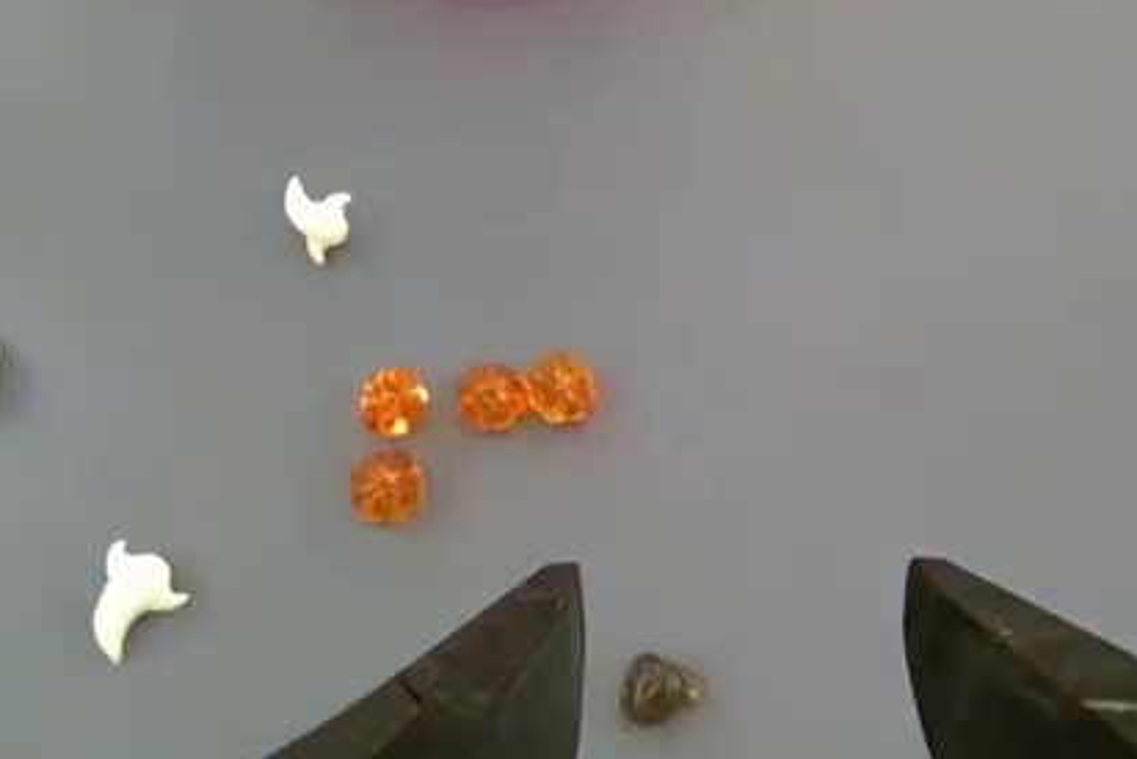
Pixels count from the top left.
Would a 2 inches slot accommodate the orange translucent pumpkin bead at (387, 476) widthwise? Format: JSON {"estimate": true}
